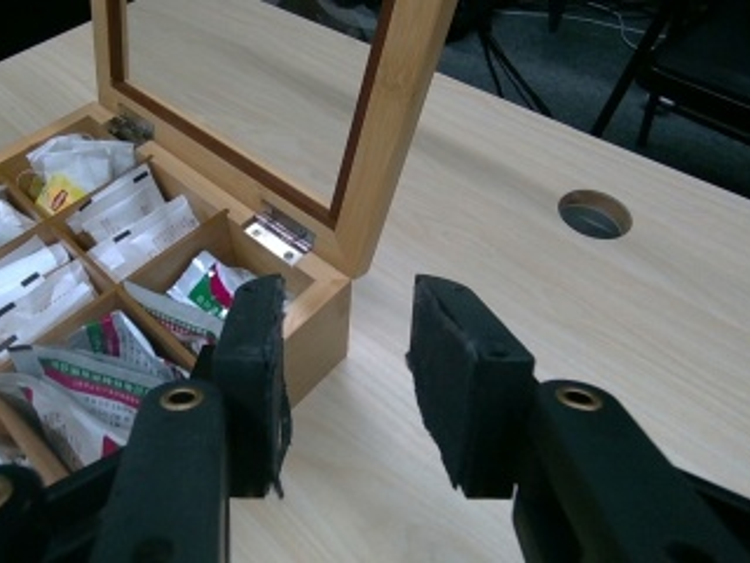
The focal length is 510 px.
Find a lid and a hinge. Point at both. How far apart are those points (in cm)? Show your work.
Lid: at (226, 69), depth ≈ 27.7 cm
Hinge: at (275, 228), depth ≈ 26.6 cm
Gap across the image ≈ 9.3 cm
Depth gap = 27.7 − 26.6 = 1.1 cm
Distance = √(gap across the image² + depth gap²) = √(9.3² + 1.1²) = 9.4 cm
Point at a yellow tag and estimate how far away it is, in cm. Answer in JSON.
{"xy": [62, 193], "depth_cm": 30.6}
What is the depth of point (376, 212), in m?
0.23
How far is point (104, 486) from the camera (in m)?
0.07
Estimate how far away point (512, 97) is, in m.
1.49
